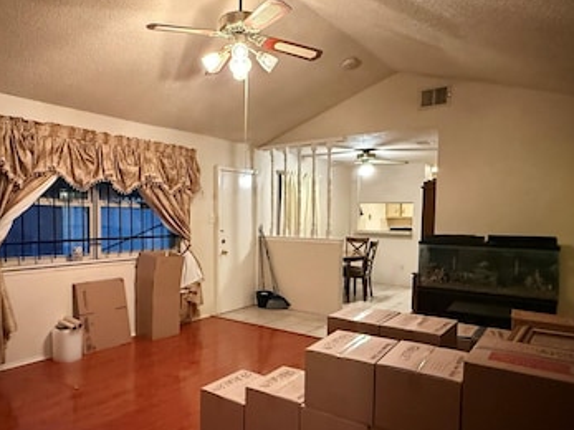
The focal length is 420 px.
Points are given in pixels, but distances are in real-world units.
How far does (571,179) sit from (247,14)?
333cm

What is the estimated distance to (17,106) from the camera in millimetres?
3353

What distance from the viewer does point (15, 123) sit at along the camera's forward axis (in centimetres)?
325

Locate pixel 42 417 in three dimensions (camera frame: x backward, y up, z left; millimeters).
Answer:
(-2534, -1353, 1639)

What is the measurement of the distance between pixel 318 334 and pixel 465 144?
2.53m

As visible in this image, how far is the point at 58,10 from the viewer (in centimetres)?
266

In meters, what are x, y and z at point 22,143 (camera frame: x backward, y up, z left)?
(-3.27, 0.60, 2.23)

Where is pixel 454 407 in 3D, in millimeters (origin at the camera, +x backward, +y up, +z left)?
(-1532, -680, -571)

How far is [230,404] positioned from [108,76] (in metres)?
2.88

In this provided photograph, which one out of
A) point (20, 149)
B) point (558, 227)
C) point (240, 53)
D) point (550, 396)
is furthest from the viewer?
point (558, 227)

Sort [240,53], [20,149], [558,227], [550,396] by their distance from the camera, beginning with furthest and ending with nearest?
[558,227]
[20,149]
[240,53]
[550,396]

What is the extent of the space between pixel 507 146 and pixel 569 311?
5.40 feet

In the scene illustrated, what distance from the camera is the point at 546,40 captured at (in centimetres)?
292

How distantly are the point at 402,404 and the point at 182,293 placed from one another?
3613mm

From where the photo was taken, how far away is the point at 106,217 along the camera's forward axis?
425 centimetres

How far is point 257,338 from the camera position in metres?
4.53

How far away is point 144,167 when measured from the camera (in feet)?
14.2

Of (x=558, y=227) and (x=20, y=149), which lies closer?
(x=20, y=149)

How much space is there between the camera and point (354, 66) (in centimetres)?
464

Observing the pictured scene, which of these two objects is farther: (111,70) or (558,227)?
(558,227)

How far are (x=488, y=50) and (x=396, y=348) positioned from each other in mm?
2594

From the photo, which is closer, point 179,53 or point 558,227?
point 179,53

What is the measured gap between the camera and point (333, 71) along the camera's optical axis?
15.2ft
